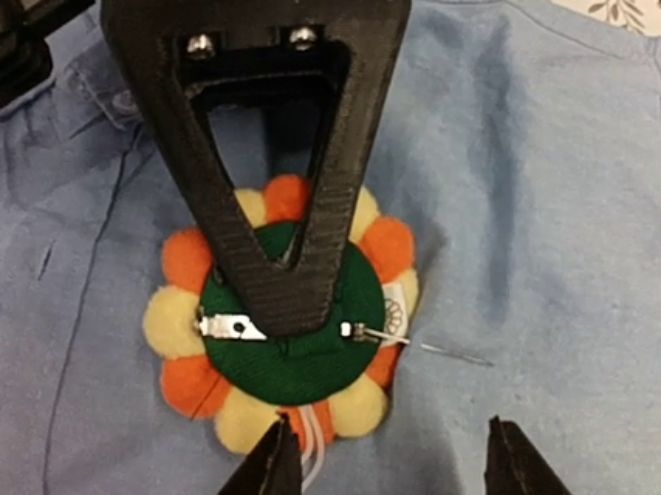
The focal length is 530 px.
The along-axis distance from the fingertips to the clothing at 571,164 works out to three inches.
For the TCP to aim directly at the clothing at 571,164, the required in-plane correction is two inches to the right and one inch up.
